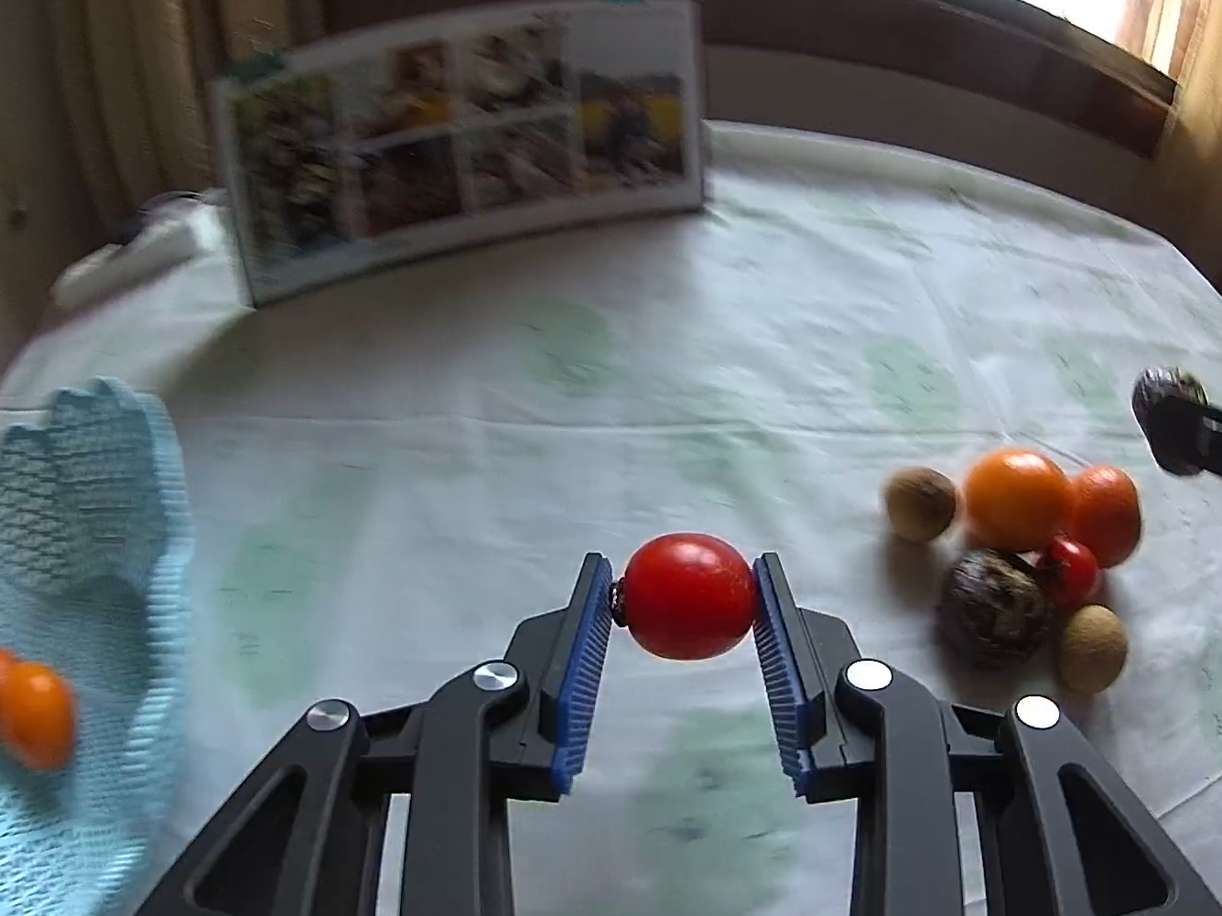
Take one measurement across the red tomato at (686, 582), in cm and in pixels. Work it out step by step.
Actual size ≈ 2.6 cm
Edge pixels: (686, 533), (686, 659)
Size in pixels = 659 - 533 = 126 px
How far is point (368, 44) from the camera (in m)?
0.215
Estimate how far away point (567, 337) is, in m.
0.244
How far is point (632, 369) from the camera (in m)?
0.232
